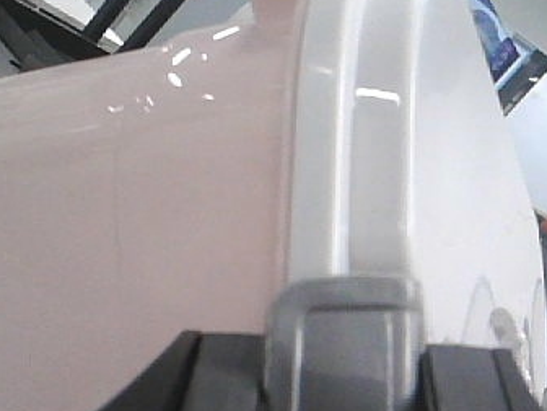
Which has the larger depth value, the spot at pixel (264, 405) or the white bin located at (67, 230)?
white bin located at (67, 230)

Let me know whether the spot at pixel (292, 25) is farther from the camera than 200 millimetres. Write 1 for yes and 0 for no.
0

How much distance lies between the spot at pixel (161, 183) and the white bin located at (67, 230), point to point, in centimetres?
2.0

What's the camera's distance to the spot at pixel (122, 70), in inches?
6.5

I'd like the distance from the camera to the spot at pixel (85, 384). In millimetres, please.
142

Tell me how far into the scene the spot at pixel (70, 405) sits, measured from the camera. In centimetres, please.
14.3

